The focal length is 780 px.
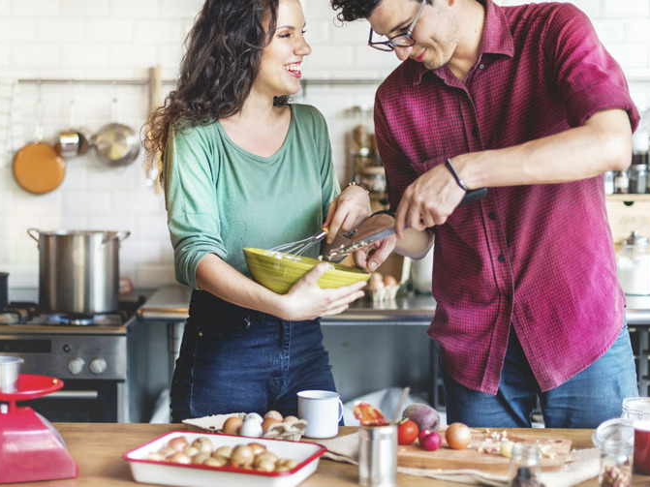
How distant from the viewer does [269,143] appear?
219 cm

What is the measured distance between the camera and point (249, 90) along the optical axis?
2162 mm

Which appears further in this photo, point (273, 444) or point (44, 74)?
point (44, 74)

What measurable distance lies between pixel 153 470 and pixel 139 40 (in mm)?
3057

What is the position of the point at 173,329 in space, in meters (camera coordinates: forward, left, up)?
(3.47, 0.67, -0.38)

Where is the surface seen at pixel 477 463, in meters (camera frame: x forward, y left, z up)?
(1.52, -0.30, -0.43)

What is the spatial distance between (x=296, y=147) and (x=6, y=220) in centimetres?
249

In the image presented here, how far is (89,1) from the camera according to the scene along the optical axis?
403cm

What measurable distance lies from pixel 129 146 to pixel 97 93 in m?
0.34

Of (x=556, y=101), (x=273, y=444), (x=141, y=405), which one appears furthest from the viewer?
(x=141, y=405)

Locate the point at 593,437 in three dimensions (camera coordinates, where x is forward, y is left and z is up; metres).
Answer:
(1.66, -0.57, -0.41)

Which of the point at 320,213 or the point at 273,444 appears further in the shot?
the point at 320,213

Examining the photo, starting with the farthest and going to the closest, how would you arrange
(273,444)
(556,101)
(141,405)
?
1. (141,405)
2. (556,101)
3. (273,444)

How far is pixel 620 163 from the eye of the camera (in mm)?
1634

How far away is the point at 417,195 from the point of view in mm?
1708

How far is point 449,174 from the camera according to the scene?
1690 mm

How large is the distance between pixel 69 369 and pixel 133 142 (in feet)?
4.24

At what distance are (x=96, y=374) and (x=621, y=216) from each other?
2601mm

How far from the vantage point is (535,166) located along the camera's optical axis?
163 centimetres

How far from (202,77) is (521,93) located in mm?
853

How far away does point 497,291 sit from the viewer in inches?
76.1

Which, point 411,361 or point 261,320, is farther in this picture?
point 411,361

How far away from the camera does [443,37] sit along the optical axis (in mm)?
1926
